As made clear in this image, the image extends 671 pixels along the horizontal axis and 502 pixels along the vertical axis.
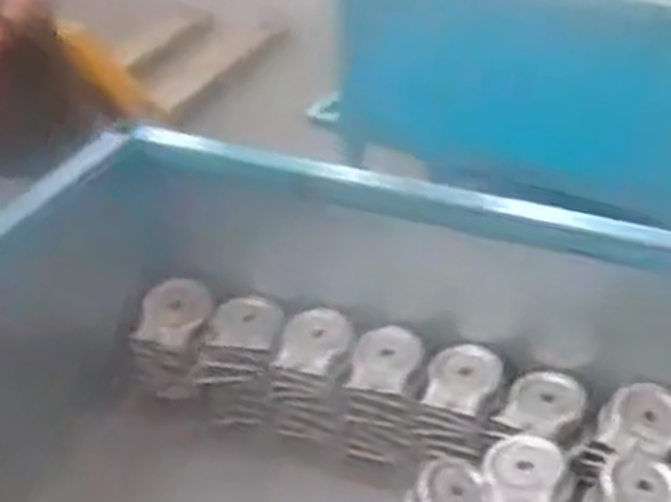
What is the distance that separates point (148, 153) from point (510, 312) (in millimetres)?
596

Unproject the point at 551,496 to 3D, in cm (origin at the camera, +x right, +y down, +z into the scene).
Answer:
(25.0, 28.5, 114.6)

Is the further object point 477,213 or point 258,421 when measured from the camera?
point 477,213

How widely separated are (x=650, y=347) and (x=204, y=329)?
63.4cm

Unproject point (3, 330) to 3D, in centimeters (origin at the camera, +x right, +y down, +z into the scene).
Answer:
(-38.0, 9.2, 118.6)

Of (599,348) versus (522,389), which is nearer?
(522,389)

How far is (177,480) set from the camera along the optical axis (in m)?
1.299

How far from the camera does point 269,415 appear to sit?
1.333 m

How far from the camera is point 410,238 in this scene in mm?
1568

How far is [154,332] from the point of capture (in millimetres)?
1397

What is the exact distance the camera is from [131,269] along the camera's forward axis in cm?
134.8

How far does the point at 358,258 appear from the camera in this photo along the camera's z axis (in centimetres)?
156.1

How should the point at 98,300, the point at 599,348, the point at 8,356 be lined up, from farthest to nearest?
1. the point at 599,348
2. the point at 98,300
3. the point at 8,356

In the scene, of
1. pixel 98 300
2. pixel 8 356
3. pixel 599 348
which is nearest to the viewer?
pixel 8 356

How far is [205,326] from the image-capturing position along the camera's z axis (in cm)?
144.1

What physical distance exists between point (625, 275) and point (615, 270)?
0.052ft

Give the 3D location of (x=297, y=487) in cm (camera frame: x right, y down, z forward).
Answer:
(-4.6, 29.8, 127.0)

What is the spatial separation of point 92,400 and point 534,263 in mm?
672

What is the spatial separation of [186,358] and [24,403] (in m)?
0.261

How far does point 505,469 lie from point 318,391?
0.277 m

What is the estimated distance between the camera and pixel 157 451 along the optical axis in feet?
4.334

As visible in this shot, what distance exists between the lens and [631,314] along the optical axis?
142.6 centimetres
